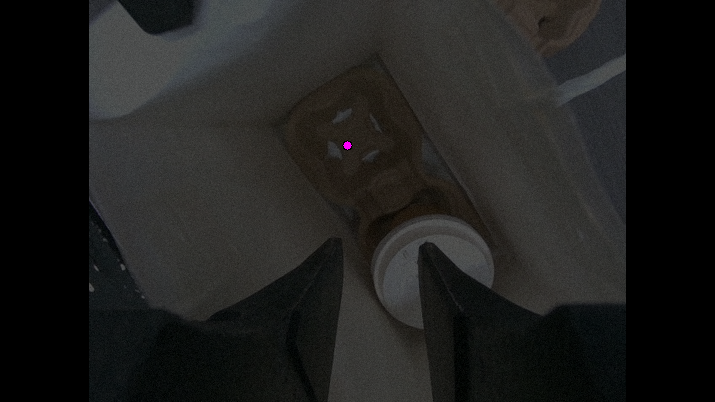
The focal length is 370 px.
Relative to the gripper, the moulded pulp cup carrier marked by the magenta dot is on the left.
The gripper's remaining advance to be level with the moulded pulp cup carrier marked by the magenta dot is 0.166 meters.
